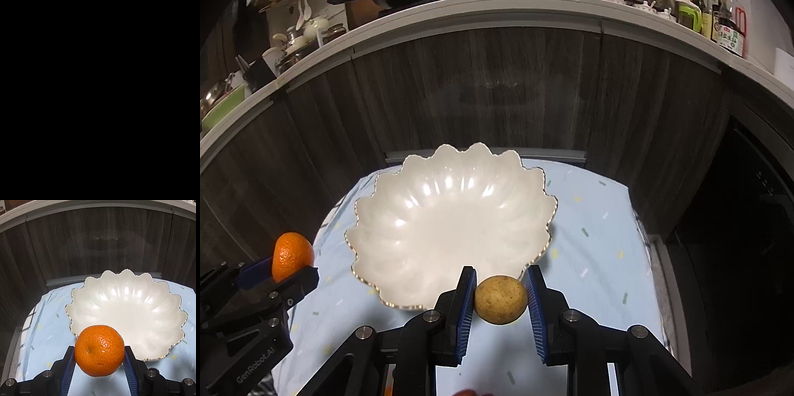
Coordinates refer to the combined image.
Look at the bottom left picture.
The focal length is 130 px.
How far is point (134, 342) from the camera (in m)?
0.287
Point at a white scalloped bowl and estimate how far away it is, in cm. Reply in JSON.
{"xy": [128, 308], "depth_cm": 36.0}
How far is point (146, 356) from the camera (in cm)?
24.9
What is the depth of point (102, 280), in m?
0.371
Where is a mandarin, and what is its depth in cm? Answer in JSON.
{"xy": [99, 350], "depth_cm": 9.7}
